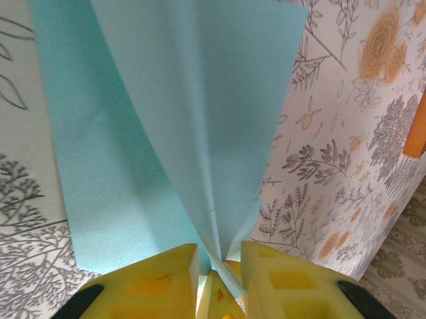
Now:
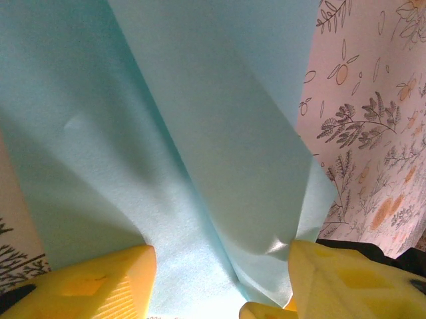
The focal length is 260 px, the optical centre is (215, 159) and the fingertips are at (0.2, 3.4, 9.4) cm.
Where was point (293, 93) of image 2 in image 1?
[268, 129]
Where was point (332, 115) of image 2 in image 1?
[296, 152]
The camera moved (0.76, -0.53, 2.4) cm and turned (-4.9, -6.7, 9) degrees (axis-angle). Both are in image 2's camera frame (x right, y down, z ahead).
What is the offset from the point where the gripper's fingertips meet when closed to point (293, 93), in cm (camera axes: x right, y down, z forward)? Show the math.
Match in image 1: (268, 129)
Lens distortion: small
With the camera's turn undone = (268, 129) rotated by (4.9, 6.7, -9) degrees = (294, 94)
Shift in x = 294 - 293 = 1 px, too small to triangulate
Estimated depth ≈ 10.6 cm
Right of the camera = (x - centre x) * depth / focal length = (293 - 215) * 10.6 / 260 = 3.2 cm
Down from the camera = (y - centre y) * depth / focal length = (93 - 159) * 10.6 / 260 = -2.7 cm
From the fingertips = (right, down, depth) - fingertips = (3.2, -2.7, 10.6) - (0.2, 3.4, 9.4) = (3.0, -6.1, 1.2) cm
Between the fingers? no
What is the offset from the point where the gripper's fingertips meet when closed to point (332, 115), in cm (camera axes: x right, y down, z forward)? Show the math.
Match in image 1: (296, 152)
Lens distortion: small
With the camera's turn undone = (296, 152) rotated by (4.9, 6.7, -9) degrees = (327, 113)
Shift in x = 327 - 332 = -5 px, too small to triangulate
Estimated depth ≈ 13.1 cm
Right of the camera = (x - centre x) * depth / focal length = (332 - 215) * 13.1 / 260 = 5.9 cm
Down from the camera = (y - centre y) * depth / focal length = (115 - 159) * 13.1 / 260 = -2.2 cm
From the fingertips = (right, down, depth) - fingertips = (5.9, -2.2, 13.1) - (0.2, 3.4, 9.4) = (5.7, -5.6, 3.7) cm
Between the fingers? no
